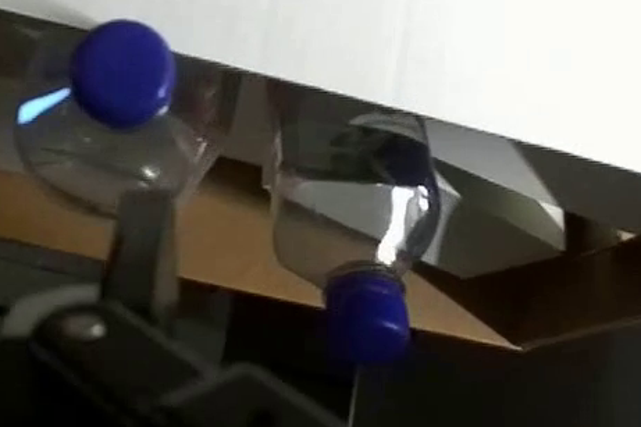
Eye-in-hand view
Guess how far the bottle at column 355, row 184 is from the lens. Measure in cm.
39.8 cm
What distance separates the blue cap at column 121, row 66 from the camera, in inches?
11.2 in
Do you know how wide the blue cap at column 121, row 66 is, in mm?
29 mm
